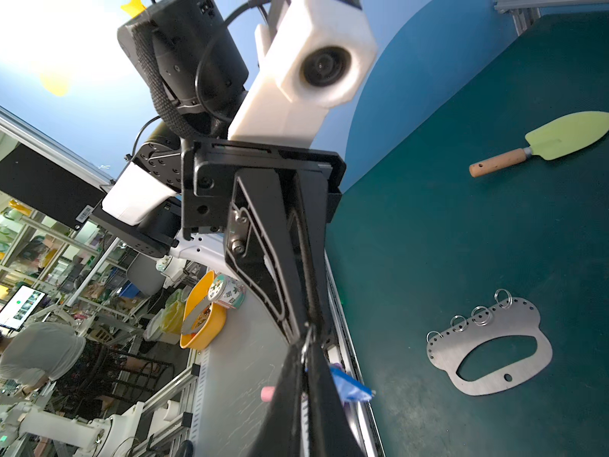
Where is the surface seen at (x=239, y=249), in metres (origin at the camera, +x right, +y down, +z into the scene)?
(-0.035, 0.010, 0.140)

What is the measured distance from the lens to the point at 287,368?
8.0 centimetres

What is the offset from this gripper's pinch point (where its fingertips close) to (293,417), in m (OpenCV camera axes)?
(-0.001, -0.001, -0.033)

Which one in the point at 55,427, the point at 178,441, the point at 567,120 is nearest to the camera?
the point at 567,120

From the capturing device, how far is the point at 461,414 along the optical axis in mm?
345

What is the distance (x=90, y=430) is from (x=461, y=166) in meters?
1.191

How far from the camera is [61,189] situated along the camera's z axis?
726 mm

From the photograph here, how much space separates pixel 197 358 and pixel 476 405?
77.3 cm

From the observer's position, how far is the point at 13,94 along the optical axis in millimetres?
538

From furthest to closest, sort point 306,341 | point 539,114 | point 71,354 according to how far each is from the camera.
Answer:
point 71,354 > point 539,114 > point 306,341

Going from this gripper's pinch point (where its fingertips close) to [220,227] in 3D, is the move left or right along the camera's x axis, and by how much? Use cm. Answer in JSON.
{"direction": "left", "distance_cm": 4.8}

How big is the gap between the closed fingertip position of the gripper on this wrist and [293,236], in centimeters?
4.8

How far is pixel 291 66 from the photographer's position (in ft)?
0.316

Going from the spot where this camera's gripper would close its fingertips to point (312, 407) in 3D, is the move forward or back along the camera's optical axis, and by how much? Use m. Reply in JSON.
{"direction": "back", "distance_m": 0.029}

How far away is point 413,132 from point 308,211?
673 millimetres

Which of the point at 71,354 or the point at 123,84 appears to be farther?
the point at 71,354

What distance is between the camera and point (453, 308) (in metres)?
0.408

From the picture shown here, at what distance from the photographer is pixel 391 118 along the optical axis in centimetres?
67.6

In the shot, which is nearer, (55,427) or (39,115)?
(39,115)

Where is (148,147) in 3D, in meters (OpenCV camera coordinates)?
(-0.153, -0.075, 0.245)

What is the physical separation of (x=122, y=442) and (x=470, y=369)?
0.965 metres

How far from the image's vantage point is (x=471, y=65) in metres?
0.625

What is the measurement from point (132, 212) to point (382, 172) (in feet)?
1.873

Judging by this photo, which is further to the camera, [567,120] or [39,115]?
[39,115]

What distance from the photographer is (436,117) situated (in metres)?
0.644

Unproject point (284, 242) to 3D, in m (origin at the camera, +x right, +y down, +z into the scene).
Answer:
(-0.009, 0.005, 0.117)

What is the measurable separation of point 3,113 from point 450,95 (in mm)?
1059
